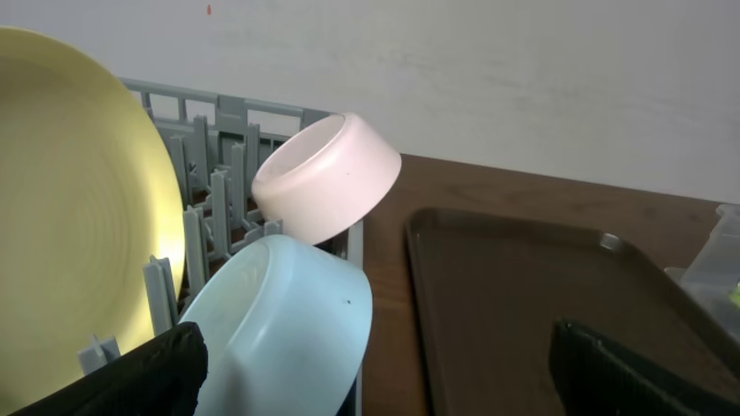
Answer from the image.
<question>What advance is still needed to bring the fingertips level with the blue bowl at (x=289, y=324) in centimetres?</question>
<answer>4.2</answer>
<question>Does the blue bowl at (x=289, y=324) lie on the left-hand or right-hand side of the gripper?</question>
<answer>left</answer>
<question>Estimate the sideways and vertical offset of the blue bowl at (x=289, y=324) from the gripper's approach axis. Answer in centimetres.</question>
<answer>3.2 to the left, 3.4 down</answer>
